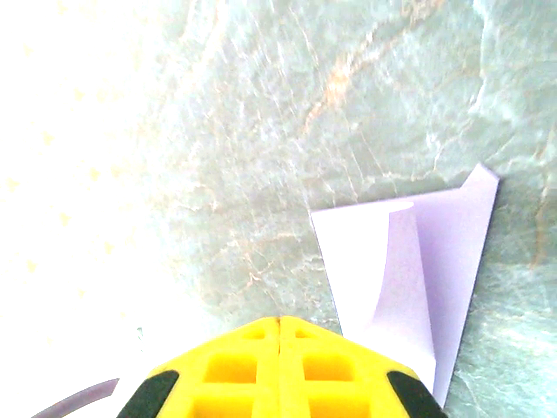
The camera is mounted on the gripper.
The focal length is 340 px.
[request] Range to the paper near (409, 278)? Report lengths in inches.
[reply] about 4.6 inches
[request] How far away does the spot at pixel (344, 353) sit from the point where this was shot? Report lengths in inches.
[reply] about 2.8 inches
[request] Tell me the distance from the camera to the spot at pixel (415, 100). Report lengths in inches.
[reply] about 4.9 inches
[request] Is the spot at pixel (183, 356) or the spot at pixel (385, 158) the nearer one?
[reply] the spot at pixel (183, 356)
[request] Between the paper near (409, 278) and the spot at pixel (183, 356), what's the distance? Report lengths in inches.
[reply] about 3.1 inches
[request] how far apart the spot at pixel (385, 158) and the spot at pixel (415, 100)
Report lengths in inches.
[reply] about 1.0 inches
